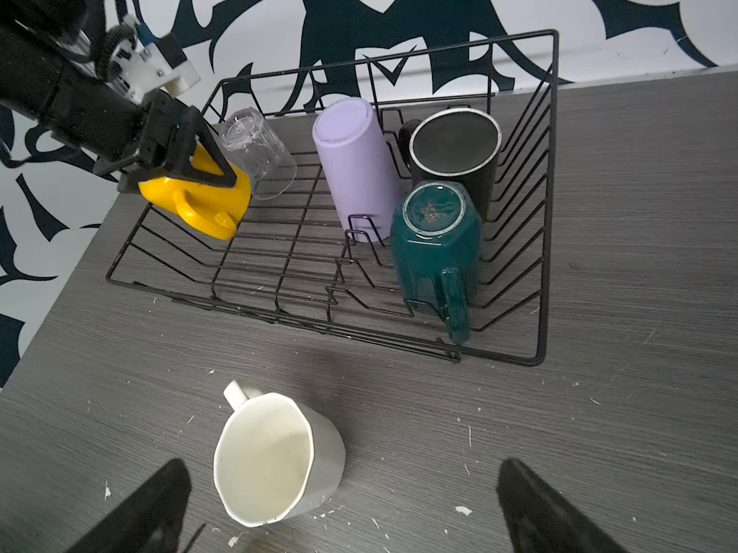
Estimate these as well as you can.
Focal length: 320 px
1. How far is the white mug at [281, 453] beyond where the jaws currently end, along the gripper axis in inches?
Projected onto the approach axis, the distance from the fingertips to the white mug at [281, 453] comes to 5.9 in.
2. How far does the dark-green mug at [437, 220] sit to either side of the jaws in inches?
The left/right gap between the gripper fingers and the dark-green mug at [437, 220] measures 2.5 in to the right.
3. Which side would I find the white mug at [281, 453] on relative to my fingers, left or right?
In the photo, the white mug at [281, 453] is found to the left of the gripper.
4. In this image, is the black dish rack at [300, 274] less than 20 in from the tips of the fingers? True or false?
True
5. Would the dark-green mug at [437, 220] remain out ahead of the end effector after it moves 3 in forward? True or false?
True
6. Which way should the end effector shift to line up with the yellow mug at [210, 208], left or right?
The side of the gripper that the yellow mug at [210, 208] is on is the left.
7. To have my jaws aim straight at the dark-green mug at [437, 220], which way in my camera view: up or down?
For pointing at the dark-green mug at [437, 220], the required shift in the wrist image is up.
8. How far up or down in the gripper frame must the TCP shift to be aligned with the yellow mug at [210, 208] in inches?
Seen from the wrist camera, the yellow mug at [210, 208] sits off the gripper axis vertically, at 0.2 in up.
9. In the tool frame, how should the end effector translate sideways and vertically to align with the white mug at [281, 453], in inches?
To center the white mug at [281, 453] on the tool axis, the gripper moves 2.6 in to the left and 7.2 in down.
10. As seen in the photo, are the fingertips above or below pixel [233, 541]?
The fingertips appear above pixel [233, 541] in the photo.
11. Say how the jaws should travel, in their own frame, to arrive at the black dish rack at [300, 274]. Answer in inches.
The TCP reaches the black dish rack at [300, 274] after a tool-frame translation of 2.7 in to the left, 3.5 in down and 13.2 in forward.
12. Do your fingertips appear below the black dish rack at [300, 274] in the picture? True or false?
True.
